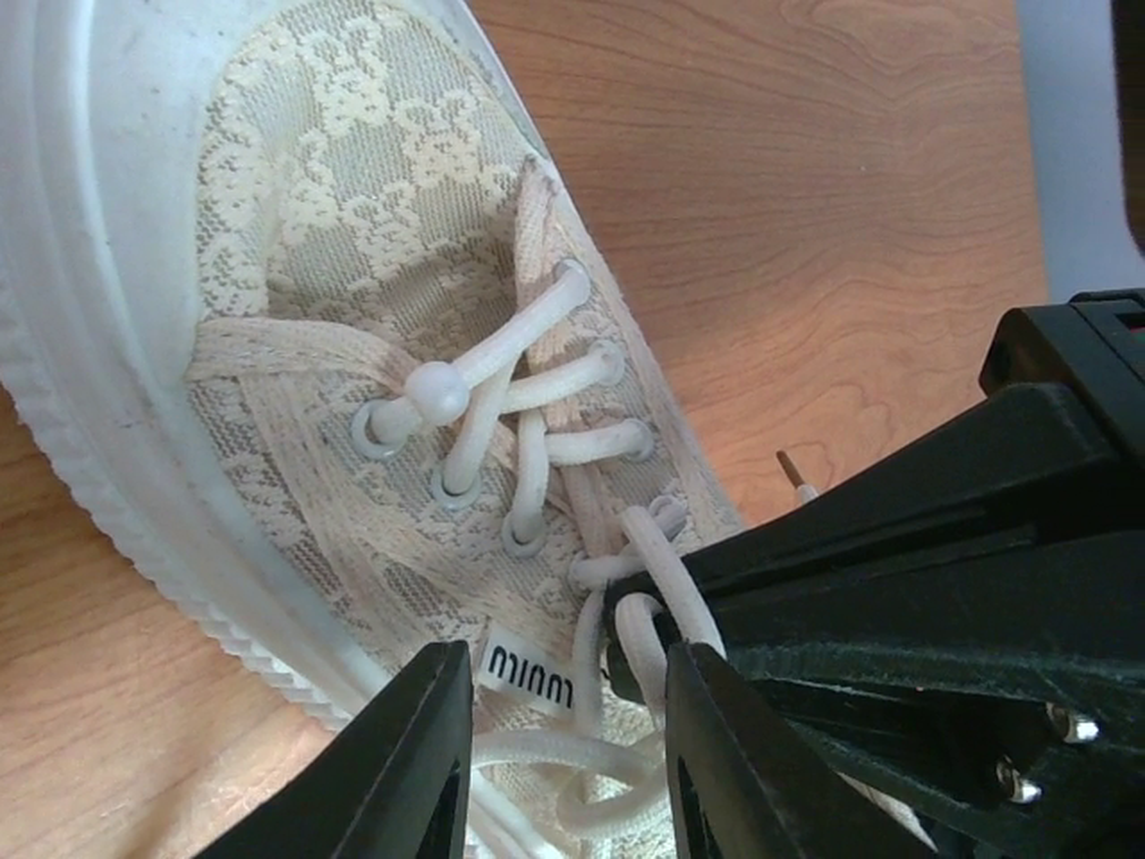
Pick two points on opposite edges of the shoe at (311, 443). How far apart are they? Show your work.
True size ≈ 9.7 cm
Edge pixels: (119, 545), (614, 284)
Apparent size = √((614 − 119)² + (545 − 284)²) = 560 px
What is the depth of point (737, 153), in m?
0.252
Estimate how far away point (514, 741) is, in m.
0.106
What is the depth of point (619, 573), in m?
0.119
